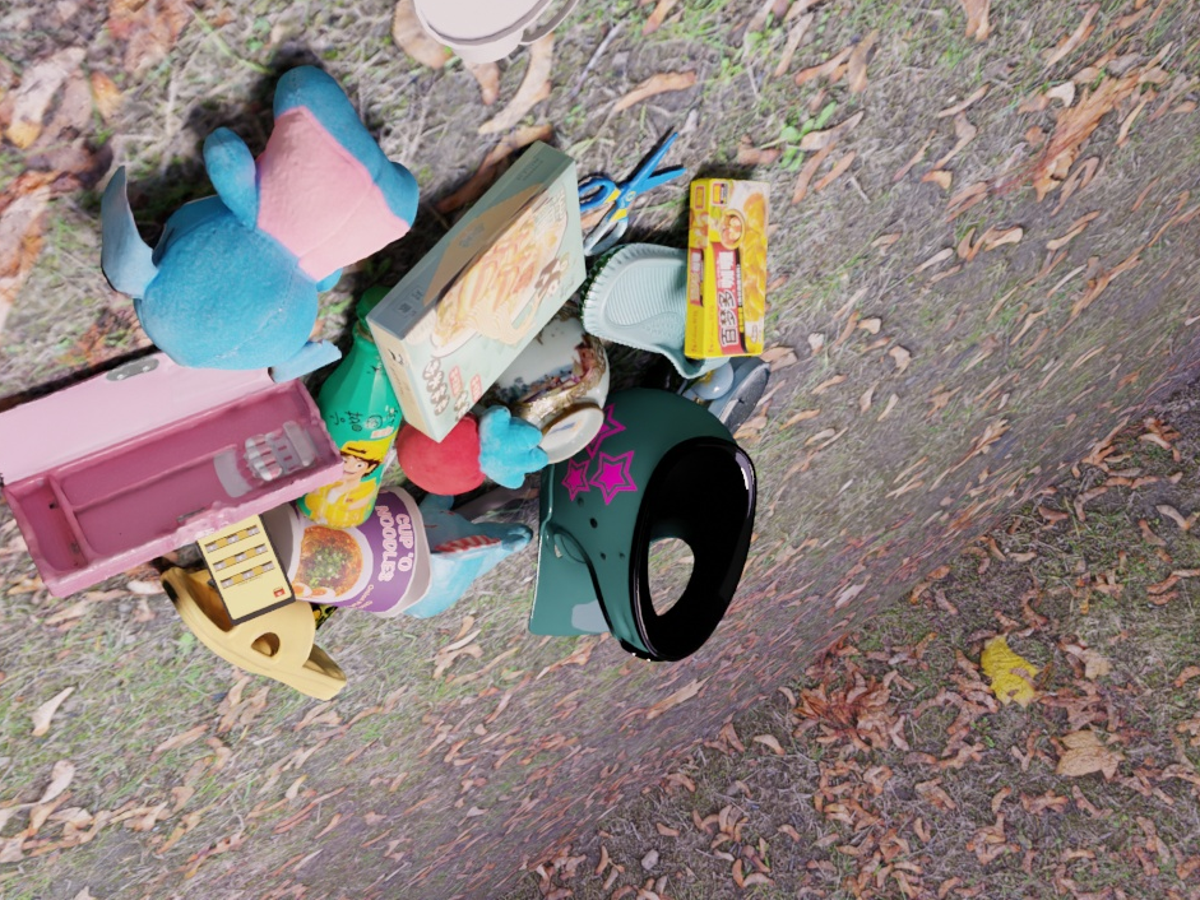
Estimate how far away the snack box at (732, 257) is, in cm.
102.0
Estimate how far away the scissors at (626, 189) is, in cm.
95.7
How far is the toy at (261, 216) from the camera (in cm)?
73.3
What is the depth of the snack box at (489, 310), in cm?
87.9
